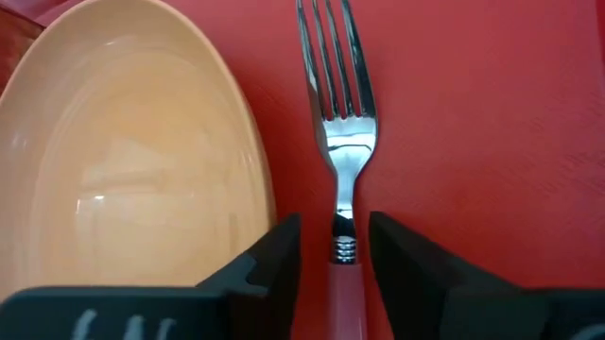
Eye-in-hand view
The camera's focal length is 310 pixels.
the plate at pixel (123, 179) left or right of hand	left
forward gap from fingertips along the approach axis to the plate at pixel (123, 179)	0.073 meters
